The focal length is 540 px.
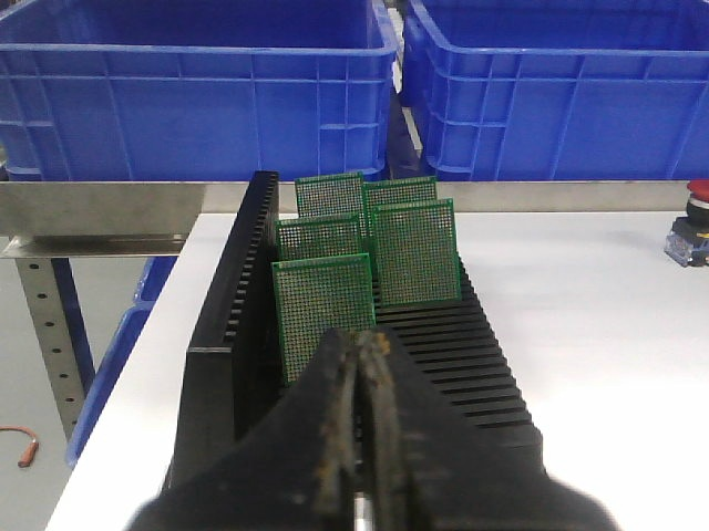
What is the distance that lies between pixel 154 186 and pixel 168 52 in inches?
5.78

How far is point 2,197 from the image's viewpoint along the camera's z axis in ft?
1.915

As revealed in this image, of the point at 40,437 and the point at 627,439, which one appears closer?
the point at 627,439

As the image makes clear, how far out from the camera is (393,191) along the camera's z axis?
1.428 ft

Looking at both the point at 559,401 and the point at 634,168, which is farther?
the point at 634,168

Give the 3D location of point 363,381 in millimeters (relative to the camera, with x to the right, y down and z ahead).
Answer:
(2, 26, 102)

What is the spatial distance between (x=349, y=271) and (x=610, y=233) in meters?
0.373

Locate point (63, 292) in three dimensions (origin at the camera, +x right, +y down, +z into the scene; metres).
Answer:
(-0.429, 0.076, 0.805)

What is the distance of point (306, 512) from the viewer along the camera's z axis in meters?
0.054

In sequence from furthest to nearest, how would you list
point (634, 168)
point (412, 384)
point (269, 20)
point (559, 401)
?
point (269, 20), point (634, 168), point (559, 401), point (412, 384)

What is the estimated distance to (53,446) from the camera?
126.4 centimetres

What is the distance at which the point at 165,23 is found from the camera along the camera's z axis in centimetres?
79.2

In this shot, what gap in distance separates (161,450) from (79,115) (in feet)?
1.233

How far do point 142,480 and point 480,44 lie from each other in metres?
0.744

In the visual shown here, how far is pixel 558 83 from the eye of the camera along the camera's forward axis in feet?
1.830

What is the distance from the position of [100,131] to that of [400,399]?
0.562 m

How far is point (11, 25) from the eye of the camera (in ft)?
1.938

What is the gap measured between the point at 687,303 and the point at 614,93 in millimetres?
232

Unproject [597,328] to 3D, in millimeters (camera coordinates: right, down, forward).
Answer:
(191, 69, 432)

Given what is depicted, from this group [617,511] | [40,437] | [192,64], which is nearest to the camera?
[617,511]

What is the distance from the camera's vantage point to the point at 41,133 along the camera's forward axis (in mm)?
556

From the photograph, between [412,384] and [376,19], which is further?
[376,19]

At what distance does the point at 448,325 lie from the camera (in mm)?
373
